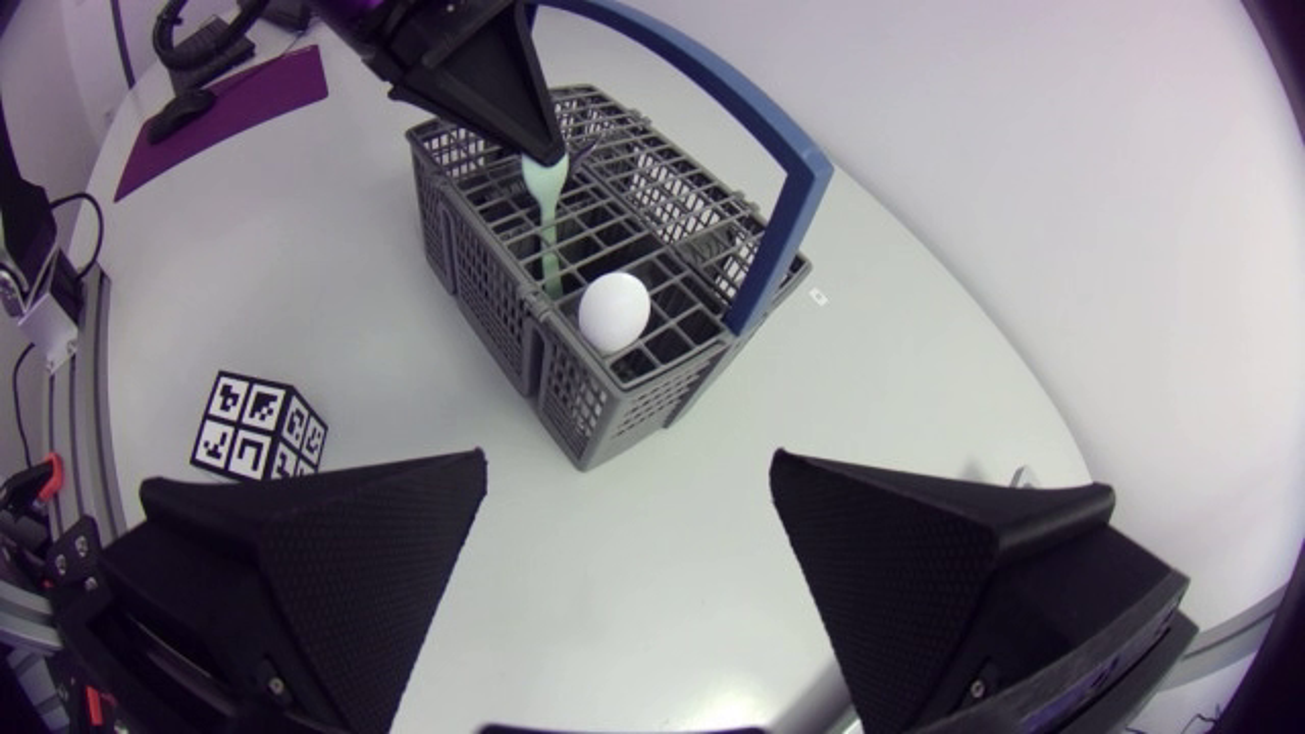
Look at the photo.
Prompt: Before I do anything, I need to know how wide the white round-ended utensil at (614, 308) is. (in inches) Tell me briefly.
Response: Roughly 1.1 inches.

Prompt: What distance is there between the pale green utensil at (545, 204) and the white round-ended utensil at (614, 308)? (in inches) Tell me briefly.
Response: It's about 2.9 inches.

